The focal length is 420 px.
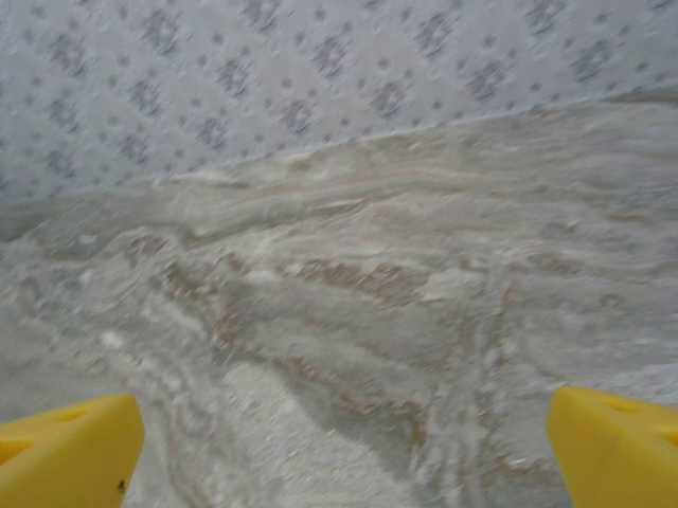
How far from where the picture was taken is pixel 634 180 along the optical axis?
1.253ft

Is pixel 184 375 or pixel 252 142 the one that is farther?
pixel 252 142

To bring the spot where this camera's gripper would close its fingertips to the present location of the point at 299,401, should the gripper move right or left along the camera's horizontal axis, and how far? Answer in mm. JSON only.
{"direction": "left", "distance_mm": 32}

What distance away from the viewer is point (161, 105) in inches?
20.09

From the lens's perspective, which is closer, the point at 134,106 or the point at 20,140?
the point at 134,106

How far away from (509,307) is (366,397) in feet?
0.435

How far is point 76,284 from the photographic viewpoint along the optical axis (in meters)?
0.457

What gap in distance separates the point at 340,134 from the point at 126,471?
497 mm

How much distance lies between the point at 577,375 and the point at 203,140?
1.623 ft

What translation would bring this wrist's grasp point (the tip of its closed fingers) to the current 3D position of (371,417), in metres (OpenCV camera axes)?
(0.021, 0.081, 0.200)

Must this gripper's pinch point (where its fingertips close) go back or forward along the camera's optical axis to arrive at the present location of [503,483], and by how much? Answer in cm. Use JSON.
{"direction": "forward", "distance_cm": 15.7}

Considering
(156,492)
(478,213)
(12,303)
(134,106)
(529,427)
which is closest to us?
(529,427)

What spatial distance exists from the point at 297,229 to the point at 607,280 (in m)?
0.284

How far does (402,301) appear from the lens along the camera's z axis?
0.352 meters

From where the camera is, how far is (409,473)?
0.868 ft

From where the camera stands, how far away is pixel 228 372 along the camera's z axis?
0.342 meters

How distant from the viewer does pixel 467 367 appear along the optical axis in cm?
30.2

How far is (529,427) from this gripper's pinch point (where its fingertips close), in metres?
0.225

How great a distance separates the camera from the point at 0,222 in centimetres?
58.0

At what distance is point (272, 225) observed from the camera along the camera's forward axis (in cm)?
45.0

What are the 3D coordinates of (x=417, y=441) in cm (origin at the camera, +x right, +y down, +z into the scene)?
(5.2, 12.6, 27.6)

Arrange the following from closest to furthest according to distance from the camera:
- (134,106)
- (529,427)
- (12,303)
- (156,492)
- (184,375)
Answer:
(529,427), (156,492), (184,375), (12,303), (134,106)

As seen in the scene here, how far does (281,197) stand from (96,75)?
26.2 cm

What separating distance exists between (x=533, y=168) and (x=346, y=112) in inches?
9.07

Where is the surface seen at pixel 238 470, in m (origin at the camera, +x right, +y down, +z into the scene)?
(-0.071, 0.152, 0.289)

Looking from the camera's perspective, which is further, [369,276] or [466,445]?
[369,276]

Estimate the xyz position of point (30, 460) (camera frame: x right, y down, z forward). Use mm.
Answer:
(-48, 32, 64)
